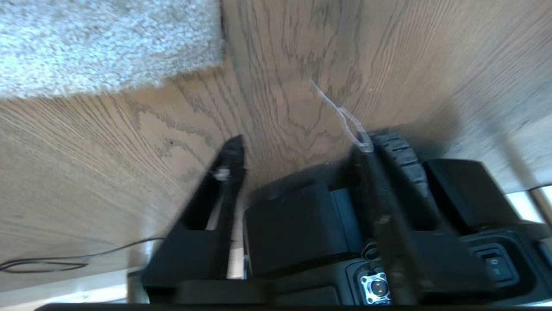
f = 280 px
- Give an estimate of the distance between pixel (104, 195) and pixel (33, 114). Answer in centimeters.
- ~22.6 cm
- What's the distance between pixel (185, 64) and pixel (169, 119), in centimeters?
- My estimate is 10.5 cm.
- Distance from pixel (288, 14) to pixel (34, 255), in centimeters?
- They're about 84.6 cm apart.
- How far is pixel (288, 14) from where the picture was taken, in centimeters?
- It's about 22.6 cm away.
- For pixel (185, 64) and pixel (169, 119), which is farther from the camera?
- Pixel (169, 119) lies farther out.
- What's the camera's distance to pixel (104, 195), in centimeters?
- About 45.9 cm from the camera.
